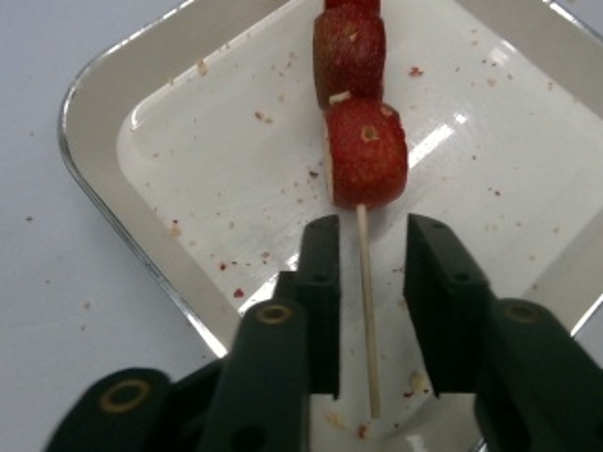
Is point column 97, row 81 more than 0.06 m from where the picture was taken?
yes
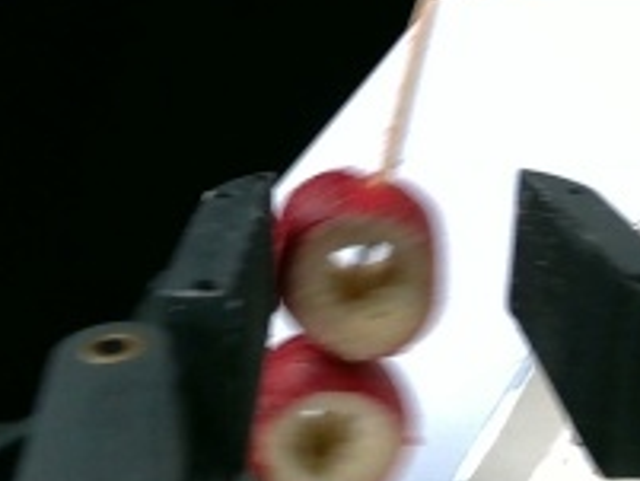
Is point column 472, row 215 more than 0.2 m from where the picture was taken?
yes
